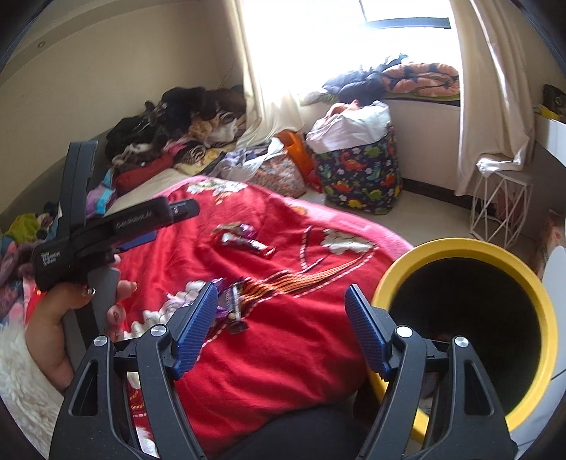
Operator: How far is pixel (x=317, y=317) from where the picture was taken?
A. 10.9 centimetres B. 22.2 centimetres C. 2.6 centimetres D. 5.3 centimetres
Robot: B.
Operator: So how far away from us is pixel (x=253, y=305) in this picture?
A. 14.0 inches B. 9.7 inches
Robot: B.
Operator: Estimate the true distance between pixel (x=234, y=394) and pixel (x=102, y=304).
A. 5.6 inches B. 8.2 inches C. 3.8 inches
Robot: A.
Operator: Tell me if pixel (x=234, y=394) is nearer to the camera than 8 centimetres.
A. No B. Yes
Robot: A.
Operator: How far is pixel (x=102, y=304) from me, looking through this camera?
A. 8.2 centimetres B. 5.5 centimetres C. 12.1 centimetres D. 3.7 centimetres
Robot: C.
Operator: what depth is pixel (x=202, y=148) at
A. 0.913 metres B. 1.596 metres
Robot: B.
